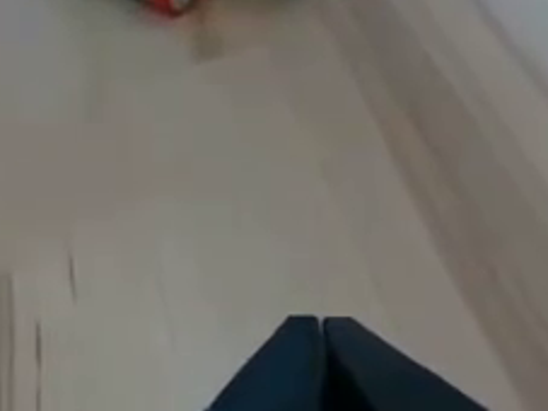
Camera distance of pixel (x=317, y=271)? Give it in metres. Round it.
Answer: 0.19 m
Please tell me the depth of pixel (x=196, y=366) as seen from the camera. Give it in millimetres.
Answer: 180 mm
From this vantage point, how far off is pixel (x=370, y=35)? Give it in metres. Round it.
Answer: 0.26 m
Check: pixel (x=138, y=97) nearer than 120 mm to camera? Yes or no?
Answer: No
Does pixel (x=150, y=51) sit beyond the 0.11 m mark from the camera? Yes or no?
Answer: Yes
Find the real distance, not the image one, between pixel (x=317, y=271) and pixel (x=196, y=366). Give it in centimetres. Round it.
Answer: 4 cm
